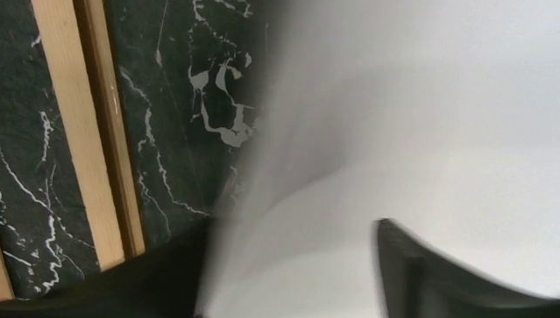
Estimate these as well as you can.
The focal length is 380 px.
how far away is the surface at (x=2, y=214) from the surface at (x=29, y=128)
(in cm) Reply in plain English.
The distance separating the surface at (x=29, y=128) and the surface at (x=2, y=214) is roughly 6.0 centimeters.
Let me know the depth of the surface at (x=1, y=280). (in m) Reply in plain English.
Seen from the camera, the surface at (x=1, y=280) lies at a depth of 0.239 meters.
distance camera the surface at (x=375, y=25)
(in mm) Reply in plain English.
The distance between the lens and the surface at (x=375, y=25) is 165 millimeters.
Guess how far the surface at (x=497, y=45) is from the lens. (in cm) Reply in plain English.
The estimated depth of the surface at (x=497, y=45) from the camera is 16.4 centimeters.
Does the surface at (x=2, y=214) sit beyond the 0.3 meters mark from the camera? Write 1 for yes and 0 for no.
0
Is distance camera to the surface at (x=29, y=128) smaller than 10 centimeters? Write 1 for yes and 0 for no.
0
